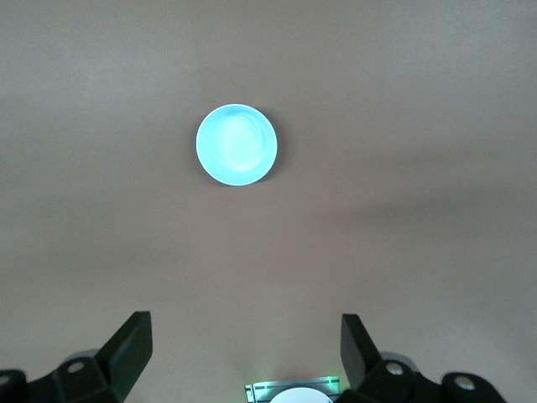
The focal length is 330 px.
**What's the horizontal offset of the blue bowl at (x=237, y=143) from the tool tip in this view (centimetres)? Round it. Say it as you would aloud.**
Left four centimetres.

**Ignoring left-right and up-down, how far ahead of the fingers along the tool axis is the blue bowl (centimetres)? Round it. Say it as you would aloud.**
Thirty-seven centimetres.

